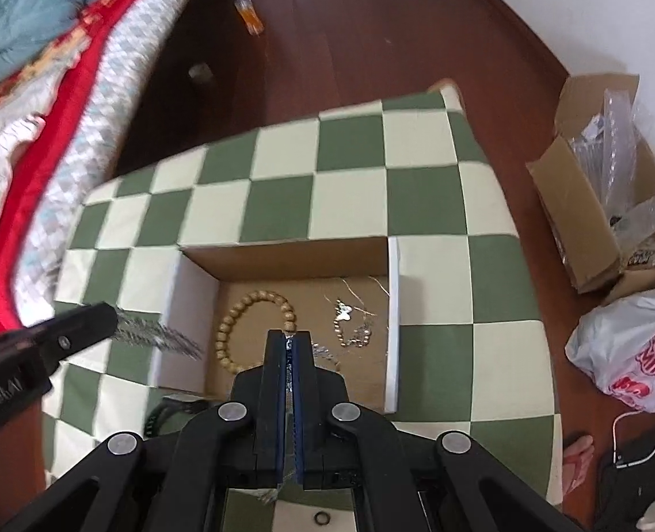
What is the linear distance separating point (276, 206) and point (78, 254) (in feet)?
1.024

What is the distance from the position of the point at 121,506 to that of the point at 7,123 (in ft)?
4.271

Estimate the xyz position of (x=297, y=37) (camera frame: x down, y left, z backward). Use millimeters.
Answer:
(-932, 98, -1233)

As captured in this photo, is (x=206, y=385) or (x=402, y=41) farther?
(x=402, y=41)

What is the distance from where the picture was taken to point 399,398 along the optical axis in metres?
0.270

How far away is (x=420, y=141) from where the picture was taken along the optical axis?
359 mm

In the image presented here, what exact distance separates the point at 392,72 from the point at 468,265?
969 millimetres

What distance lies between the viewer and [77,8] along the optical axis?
1.057 meters

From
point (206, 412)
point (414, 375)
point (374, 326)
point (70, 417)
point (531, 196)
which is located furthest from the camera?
point (531, 196)

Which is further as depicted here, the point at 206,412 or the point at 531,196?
the point at 531,196

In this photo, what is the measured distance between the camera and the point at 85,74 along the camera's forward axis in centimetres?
60.8

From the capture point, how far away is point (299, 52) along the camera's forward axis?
1182 millimetres

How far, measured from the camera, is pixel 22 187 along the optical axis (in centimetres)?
46.5

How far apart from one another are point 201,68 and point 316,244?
4.433 feet

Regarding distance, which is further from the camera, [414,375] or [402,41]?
[402,41]

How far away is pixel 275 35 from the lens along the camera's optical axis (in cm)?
127.7

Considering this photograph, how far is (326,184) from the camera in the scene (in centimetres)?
36.4

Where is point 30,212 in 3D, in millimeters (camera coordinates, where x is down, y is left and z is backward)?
(-86, 500, -440)

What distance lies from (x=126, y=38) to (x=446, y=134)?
875 mm

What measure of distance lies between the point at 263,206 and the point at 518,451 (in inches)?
13.52

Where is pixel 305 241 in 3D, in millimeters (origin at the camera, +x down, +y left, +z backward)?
(-18, 16, -262)

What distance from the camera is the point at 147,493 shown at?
59 mm

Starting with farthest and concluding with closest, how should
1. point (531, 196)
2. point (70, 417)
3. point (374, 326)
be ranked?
point (531, 196) → point (70, 417) → point (374, 326)
